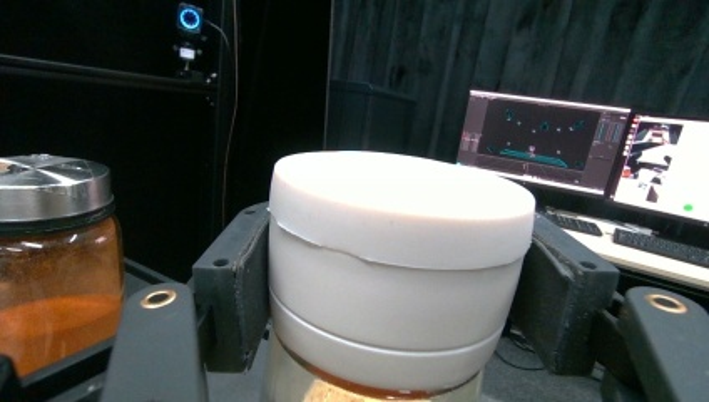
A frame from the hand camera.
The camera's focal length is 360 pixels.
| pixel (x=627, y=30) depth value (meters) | 1.69 |
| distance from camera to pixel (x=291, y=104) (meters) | 1.22 |
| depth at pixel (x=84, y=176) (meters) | 0.14 |
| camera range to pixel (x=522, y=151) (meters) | 1.78 |
